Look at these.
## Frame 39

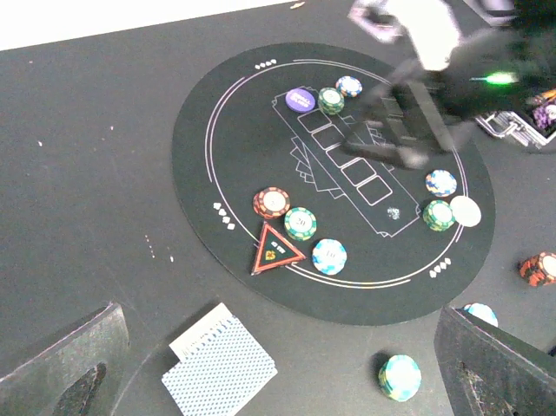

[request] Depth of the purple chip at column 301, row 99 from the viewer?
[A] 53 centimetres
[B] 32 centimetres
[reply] [A]
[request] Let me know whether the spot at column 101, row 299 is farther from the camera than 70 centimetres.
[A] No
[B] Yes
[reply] [A]
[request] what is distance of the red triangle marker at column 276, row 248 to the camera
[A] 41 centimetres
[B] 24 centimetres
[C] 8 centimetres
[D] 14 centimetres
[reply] [A]
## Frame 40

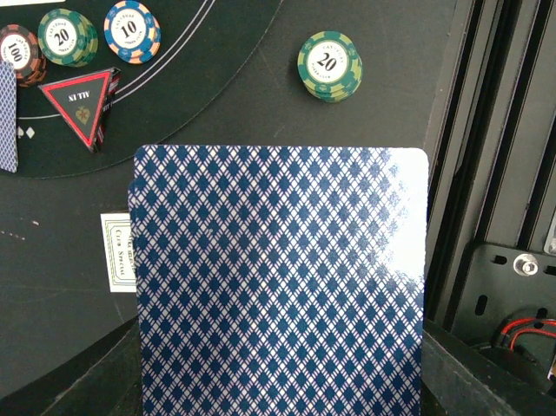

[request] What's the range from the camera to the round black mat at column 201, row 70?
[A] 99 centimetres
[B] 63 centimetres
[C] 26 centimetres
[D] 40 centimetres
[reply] [C]
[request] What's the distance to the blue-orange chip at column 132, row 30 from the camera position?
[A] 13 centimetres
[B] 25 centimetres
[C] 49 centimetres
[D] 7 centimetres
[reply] [B]
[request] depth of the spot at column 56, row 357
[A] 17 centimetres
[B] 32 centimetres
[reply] [B]
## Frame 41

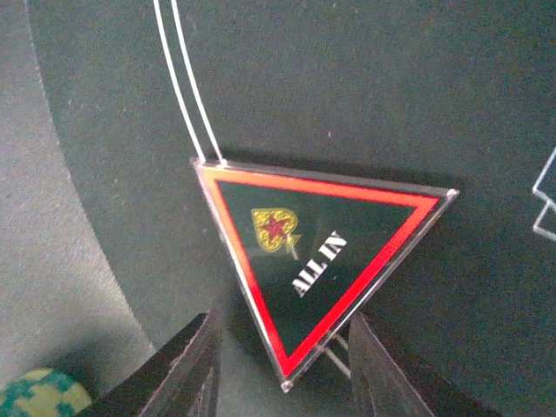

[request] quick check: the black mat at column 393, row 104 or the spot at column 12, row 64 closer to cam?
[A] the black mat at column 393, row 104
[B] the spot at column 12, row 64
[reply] [A]
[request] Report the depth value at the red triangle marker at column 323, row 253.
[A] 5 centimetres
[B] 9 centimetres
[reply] [B]
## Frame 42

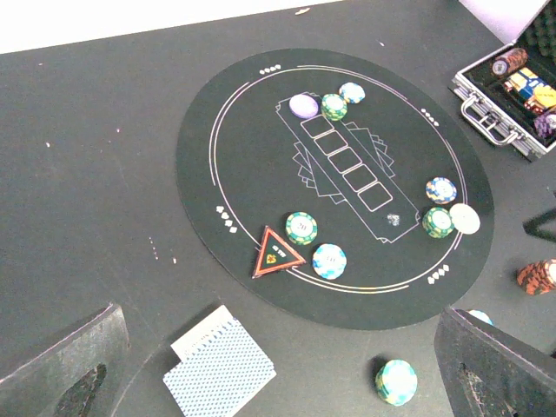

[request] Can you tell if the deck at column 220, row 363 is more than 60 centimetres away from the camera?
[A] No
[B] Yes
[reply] [A]
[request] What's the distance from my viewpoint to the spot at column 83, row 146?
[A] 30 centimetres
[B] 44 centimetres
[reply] [B]
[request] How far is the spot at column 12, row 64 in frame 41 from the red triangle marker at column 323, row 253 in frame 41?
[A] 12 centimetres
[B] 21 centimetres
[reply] [A]
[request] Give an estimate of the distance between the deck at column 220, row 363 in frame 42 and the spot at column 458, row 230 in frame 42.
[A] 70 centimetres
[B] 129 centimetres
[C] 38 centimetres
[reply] [C]
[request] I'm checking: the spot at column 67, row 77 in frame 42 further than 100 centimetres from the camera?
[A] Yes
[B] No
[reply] [B]
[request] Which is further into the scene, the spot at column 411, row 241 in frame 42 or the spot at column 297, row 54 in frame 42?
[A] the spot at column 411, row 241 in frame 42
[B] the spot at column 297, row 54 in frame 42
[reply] [B]
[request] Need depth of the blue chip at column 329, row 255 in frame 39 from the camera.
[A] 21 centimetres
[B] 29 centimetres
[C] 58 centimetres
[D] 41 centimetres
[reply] [D]
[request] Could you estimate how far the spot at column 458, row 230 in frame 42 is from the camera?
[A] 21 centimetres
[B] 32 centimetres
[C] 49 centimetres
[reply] [C]
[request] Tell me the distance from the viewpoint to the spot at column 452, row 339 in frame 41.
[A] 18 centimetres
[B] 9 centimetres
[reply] [B]
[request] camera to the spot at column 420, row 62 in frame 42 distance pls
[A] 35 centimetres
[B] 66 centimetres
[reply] [B]
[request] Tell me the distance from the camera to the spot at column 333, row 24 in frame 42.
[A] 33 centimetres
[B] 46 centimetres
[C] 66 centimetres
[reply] [C]
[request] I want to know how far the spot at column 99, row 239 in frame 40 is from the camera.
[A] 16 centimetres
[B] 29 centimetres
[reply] [B]
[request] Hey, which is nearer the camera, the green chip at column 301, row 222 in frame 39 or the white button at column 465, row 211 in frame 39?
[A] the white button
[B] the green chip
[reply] [B]
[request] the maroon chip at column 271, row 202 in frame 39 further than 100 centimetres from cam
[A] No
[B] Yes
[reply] [A]
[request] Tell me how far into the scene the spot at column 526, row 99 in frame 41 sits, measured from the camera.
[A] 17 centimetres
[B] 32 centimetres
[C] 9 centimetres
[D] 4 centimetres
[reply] [C]
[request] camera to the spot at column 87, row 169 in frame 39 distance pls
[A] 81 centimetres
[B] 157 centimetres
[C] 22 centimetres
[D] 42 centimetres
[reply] [D]
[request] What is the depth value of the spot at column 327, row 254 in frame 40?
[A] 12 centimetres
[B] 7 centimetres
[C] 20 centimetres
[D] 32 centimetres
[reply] [B]
